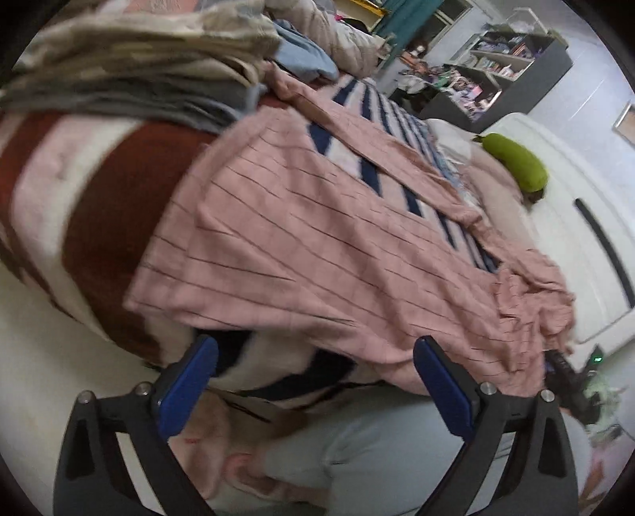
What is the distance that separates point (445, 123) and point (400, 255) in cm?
131.6

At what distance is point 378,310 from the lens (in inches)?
5.66

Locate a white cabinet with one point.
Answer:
(587, 222)

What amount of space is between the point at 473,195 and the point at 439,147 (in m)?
0.256

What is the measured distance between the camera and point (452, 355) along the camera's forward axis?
164mm

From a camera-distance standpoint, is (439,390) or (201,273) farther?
(201,273)

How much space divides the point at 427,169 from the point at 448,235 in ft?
0.550

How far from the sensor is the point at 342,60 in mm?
763

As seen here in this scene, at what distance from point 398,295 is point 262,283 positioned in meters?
0.089

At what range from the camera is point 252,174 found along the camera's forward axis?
142 mm

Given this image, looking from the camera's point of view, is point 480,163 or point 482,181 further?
point 480,163

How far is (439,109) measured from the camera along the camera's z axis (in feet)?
3.823

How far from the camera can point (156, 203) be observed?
10.5 centimetres

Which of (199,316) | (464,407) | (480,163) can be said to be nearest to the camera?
(464,407)

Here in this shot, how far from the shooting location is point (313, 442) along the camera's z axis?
8.90 inches

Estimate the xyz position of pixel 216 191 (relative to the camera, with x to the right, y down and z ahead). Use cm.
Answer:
(-5.5, -4.2, 12.3)

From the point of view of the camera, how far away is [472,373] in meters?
0.173

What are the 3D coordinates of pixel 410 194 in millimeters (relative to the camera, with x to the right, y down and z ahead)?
(120, -92, 281)
